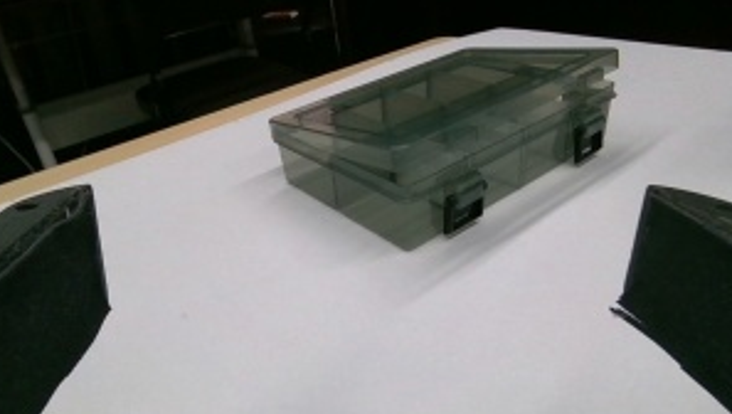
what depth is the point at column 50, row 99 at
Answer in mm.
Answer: 1547 millimetres
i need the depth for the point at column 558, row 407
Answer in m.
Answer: 0.203 metres
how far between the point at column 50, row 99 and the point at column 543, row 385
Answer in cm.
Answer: 172.8 centimetres
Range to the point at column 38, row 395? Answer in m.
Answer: 0.068 metres
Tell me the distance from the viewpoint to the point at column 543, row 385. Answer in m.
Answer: 0.212 metres
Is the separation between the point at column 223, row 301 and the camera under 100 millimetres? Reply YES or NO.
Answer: NO
